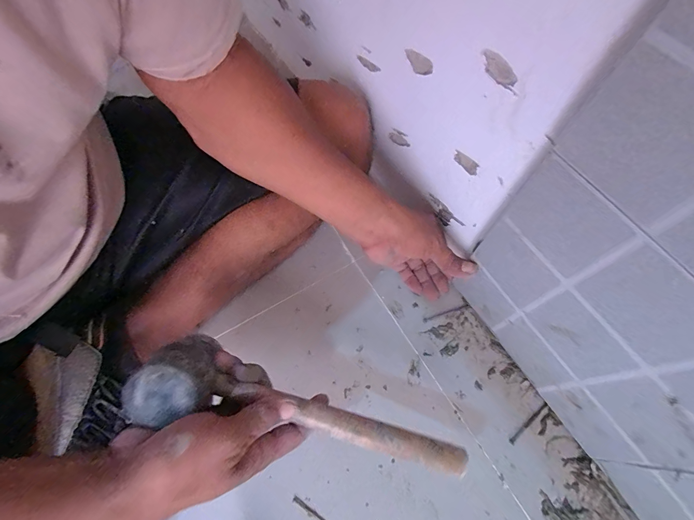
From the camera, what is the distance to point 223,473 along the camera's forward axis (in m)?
0.23

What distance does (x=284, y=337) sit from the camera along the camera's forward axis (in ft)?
1.44

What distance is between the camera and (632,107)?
190 mm

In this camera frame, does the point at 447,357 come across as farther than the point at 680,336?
Yes

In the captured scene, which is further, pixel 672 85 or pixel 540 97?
pixel 540 97

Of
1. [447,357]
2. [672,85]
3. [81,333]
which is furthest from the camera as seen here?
[447,357]

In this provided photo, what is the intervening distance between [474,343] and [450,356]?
3.7 centimetres

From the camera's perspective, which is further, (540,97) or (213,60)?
(213,60)

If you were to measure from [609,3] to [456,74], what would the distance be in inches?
5.38

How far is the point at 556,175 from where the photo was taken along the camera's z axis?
0.831 feet

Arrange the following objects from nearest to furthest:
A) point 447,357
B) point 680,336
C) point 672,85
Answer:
point 672,85, point 680,336, point 447,357

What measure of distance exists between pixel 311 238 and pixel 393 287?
13.9cm

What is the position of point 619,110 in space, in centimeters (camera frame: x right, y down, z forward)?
(15.9, -8.8, 19.6)

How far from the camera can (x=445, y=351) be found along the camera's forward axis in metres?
0.44

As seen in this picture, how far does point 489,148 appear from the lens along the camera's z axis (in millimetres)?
319

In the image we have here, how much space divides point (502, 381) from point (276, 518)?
301 mm

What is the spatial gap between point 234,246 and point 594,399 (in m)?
0.41

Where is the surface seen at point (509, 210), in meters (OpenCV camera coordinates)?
(0.151, -0.046, 0.313)

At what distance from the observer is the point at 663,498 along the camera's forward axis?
0.31m

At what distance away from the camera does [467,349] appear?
17.19 inches

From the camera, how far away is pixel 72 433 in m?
0.32

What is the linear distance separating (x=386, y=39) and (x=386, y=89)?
2.25 inches

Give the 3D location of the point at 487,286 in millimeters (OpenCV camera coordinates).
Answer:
(167, 32, 400)
